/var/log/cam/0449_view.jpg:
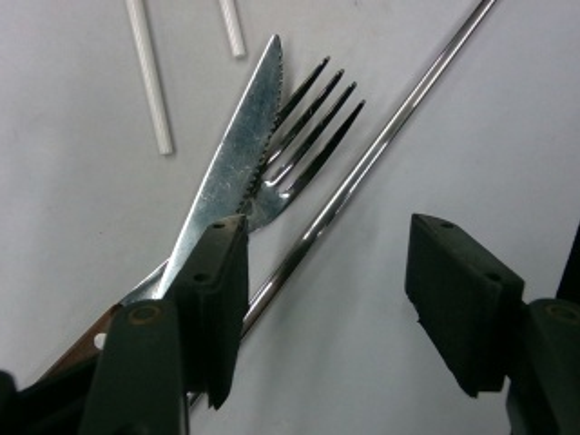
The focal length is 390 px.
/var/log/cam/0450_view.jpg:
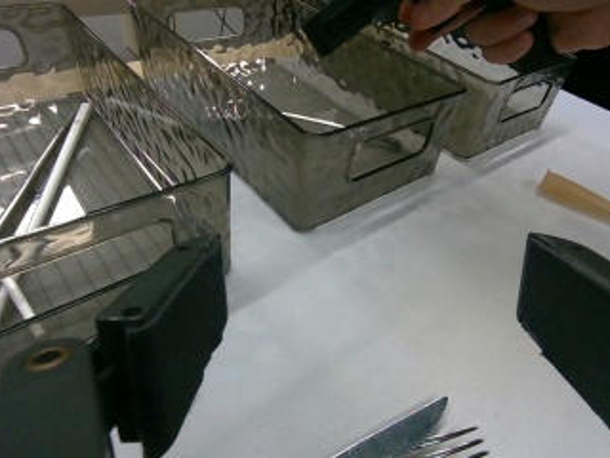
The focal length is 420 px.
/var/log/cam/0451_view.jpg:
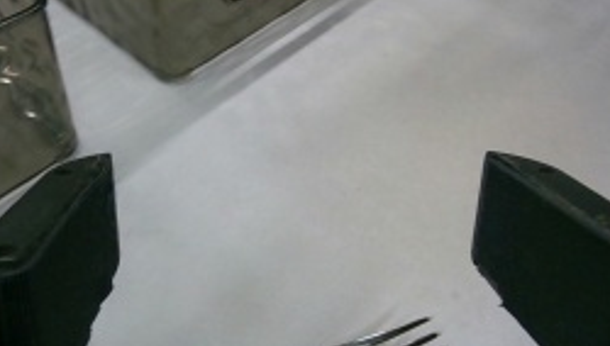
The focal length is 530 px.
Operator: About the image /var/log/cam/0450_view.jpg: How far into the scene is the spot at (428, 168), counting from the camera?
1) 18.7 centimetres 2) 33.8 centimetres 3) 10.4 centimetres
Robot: 2
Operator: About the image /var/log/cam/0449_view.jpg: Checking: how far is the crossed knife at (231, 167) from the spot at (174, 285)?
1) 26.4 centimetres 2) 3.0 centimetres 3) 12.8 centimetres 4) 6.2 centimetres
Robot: 4
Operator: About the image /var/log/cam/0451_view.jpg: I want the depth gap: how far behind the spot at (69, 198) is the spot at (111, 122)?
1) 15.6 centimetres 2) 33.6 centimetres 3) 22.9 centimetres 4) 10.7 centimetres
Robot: 1
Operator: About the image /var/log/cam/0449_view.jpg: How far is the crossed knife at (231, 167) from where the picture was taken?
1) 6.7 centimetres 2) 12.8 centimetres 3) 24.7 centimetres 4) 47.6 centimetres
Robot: 2
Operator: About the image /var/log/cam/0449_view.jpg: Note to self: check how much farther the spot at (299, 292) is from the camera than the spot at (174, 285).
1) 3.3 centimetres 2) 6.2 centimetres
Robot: 2
